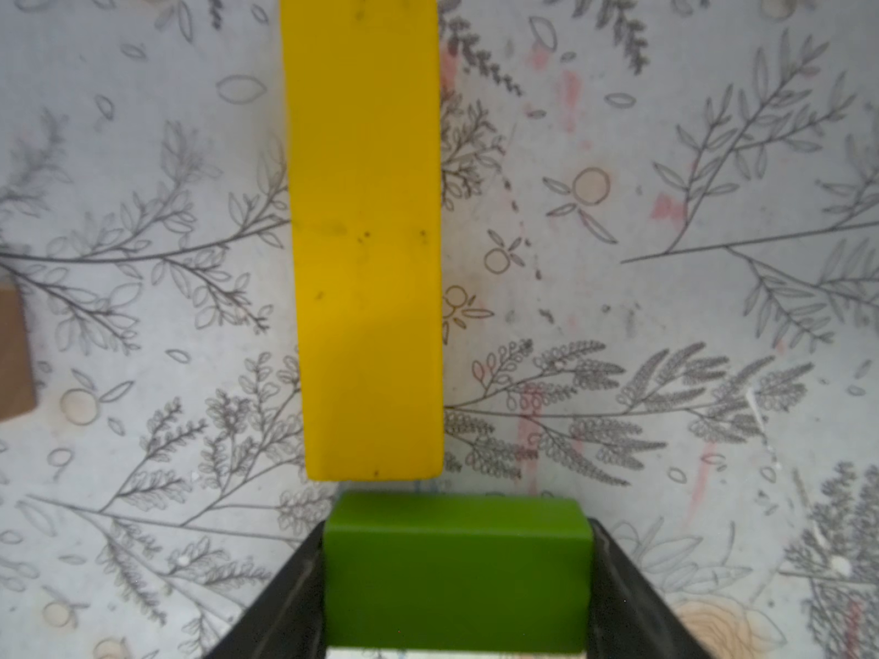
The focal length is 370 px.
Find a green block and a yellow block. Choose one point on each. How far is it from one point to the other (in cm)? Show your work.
Green block: at (449, 573), depth ≈ 8.1 cm
Yellow block: at (357, 49), depth ≈ 6.9 cm
Difference across the image ≈ 10.0 cm
Depth difference = 8.1 - 6.9 = 1.2 cm
Distance = √(difference across the image² + depth difference²) = √(10.0² + 1.2²) = 10.1 cm
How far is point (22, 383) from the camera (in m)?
0.087
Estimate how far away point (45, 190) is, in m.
0.084
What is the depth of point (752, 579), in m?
0.102
